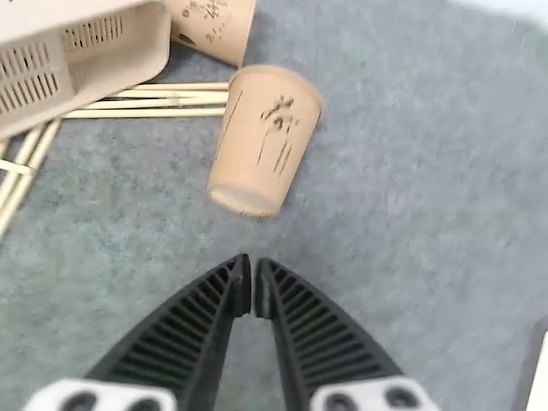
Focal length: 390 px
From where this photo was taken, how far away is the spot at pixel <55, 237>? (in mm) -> about 249 mm
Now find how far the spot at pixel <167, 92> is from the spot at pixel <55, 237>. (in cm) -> about 13.1 cm
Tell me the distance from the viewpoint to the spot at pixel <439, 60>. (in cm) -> about 45.2 cm
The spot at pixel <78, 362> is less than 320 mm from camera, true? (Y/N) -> Y
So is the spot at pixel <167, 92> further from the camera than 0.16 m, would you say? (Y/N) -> Y
